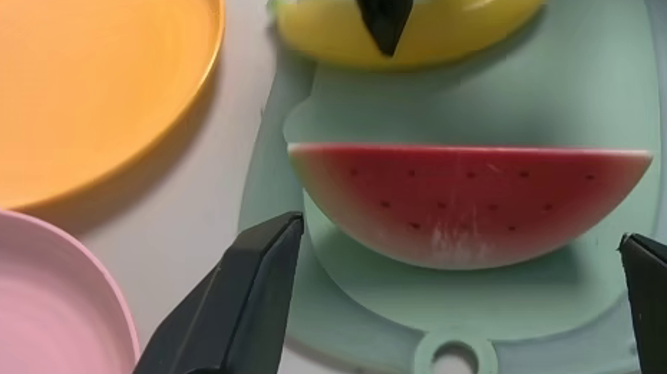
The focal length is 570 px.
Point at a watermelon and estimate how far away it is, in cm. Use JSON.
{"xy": [432, 207], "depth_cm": 20.7}
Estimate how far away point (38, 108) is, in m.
0.30
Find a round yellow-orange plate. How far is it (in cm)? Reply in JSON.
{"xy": [91, 16], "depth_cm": 33.1}
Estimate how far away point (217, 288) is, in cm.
9.2
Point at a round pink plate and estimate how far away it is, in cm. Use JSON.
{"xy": [46, 338], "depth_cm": 24.6}
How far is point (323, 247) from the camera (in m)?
0.26
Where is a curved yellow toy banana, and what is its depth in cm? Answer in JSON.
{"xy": [453, 23], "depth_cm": 29.2}
